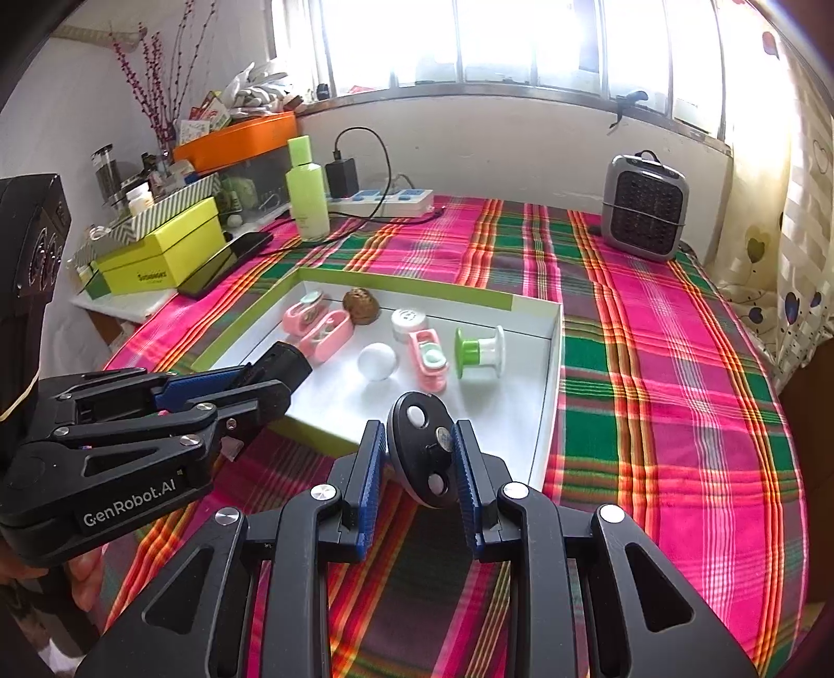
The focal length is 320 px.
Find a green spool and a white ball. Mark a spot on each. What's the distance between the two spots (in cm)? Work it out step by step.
Green spool: at (477, 352), depth ≈ 20.4 cm
White ball: at (377, 361), depth ≈ 21.3 cm
Gap in the image plane ≈ 6.5 cm
Depth gap = 21.3 - 20.4 = 0.9 cm
Distance = √(gap in the image plane² + depth gap²) = √(6.5² + 0.9²) = 6.6 cm
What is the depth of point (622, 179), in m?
0.294
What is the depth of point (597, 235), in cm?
39.3
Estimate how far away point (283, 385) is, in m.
0.142
